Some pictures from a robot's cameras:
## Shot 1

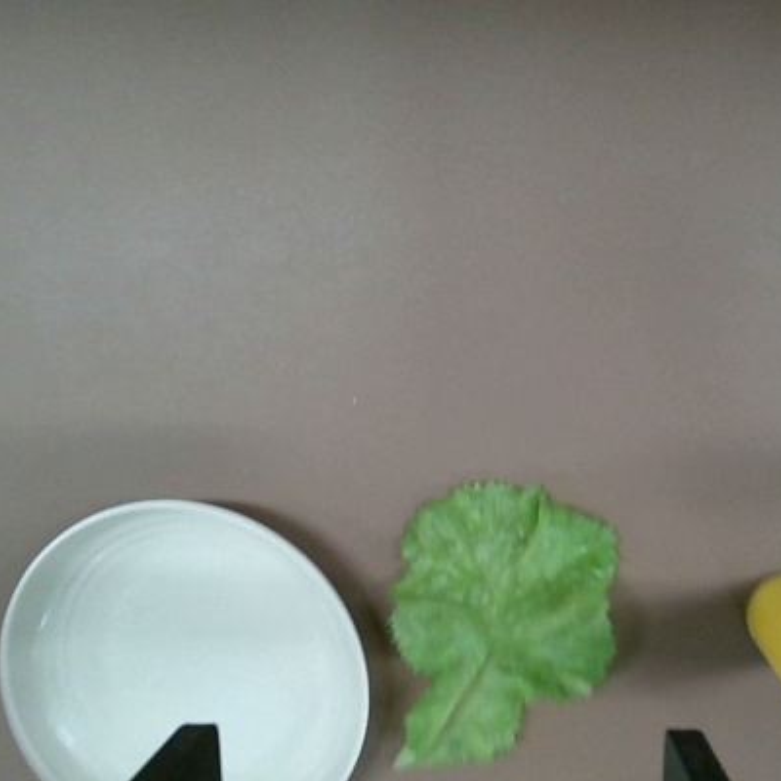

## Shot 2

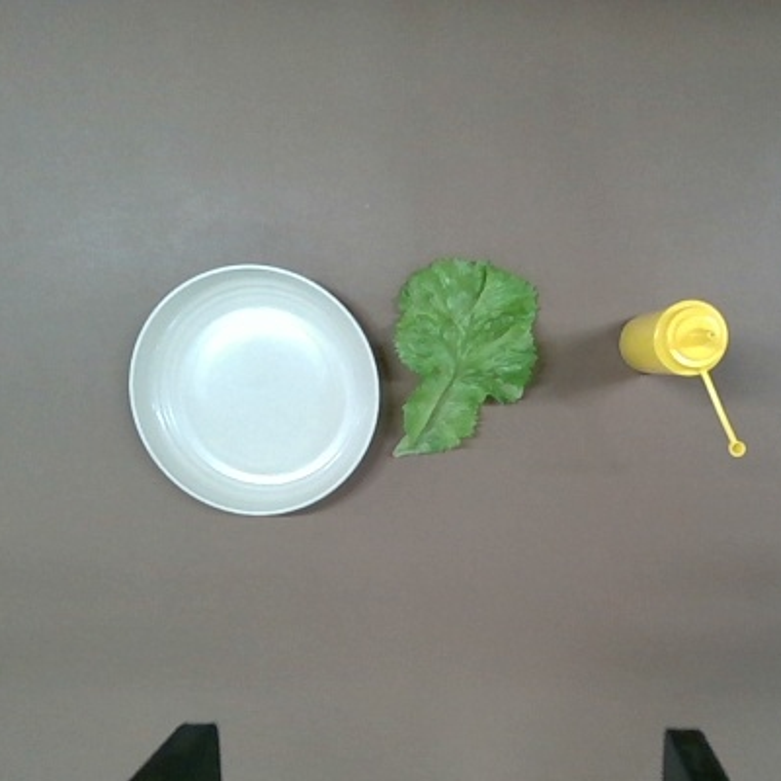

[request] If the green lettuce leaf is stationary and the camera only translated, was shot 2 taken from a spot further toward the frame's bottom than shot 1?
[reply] yes
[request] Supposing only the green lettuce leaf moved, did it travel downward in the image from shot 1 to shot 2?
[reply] no
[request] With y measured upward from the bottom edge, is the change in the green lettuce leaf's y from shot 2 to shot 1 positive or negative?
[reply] negative
